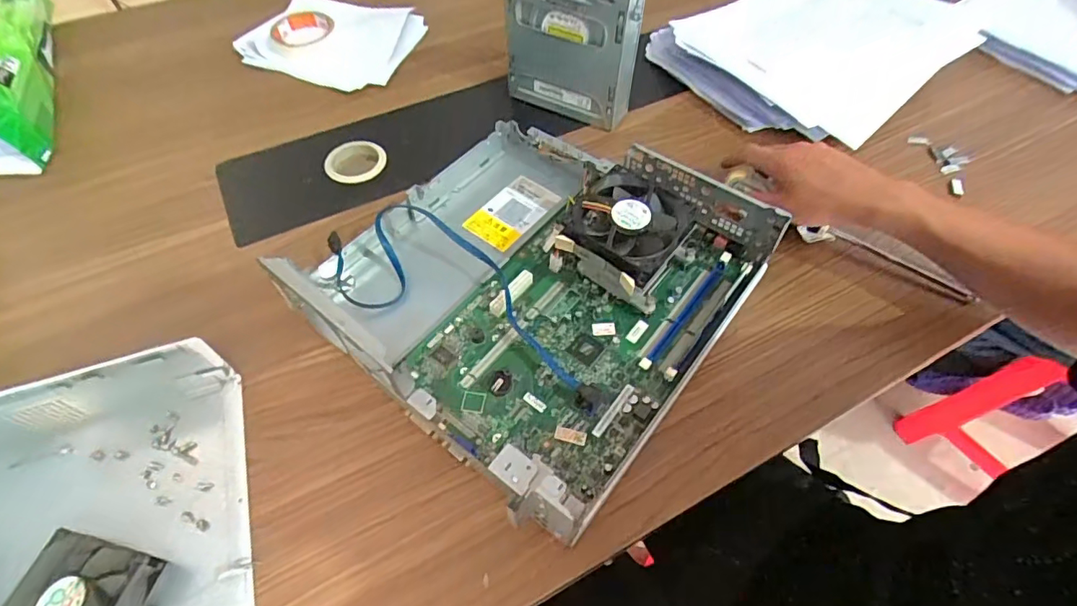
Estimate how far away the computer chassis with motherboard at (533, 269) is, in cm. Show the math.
Edge pixels: (258, 258), (604, 496)
Real size: about 39.2 cm
Apparent size = sqrt((604 - 258)^2 + (496 - 258)^2) = 420 px
Focal length: about 520 px
Depth = focal length * real size / apparent size = 520 * 39.2 / 420 = 48.5 cm
